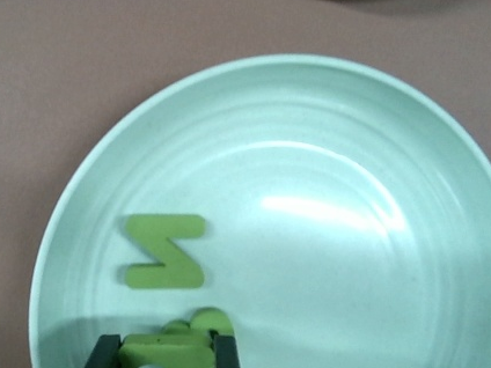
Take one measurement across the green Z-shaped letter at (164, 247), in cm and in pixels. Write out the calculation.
Actual span ~ 3.0 cm
Opposite edges: (164, 214), (164, 288)
Span in pixels = 288 - 214 = 74 px
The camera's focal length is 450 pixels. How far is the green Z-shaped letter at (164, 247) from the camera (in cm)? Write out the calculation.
Depth = focal length * actual span / span in pixels = 450 * 3.0 / 74 = 18.2 cm
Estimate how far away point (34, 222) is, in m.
0.18
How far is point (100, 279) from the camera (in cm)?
17.8
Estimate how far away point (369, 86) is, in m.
0.17
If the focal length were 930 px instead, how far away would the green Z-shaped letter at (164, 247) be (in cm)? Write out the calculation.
Depth = focal length * actual span / span in pixels = 930 * 3.0 / 74 = 37.7 cm
